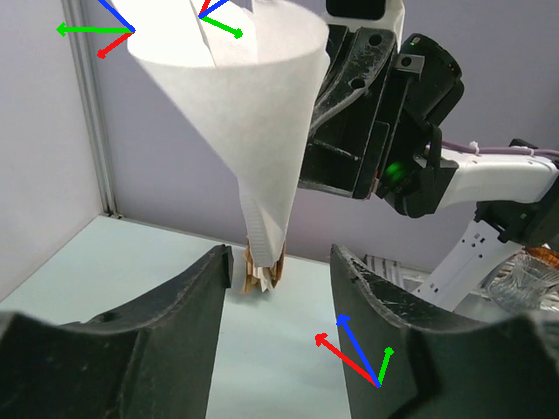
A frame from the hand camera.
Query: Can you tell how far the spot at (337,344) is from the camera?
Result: About 681 mm
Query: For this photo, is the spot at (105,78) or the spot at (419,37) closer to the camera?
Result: The spot at (419,37)
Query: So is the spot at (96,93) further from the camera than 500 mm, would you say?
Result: Yes
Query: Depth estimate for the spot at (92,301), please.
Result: About 686 mm
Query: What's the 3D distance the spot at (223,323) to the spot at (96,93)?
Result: About 605 mm
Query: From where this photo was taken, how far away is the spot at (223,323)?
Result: About 686 mm
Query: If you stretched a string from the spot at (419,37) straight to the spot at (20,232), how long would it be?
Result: About 780 mm
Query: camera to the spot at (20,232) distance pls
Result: About 681 mm
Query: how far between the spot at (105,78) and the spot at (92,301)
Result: About 499 mm
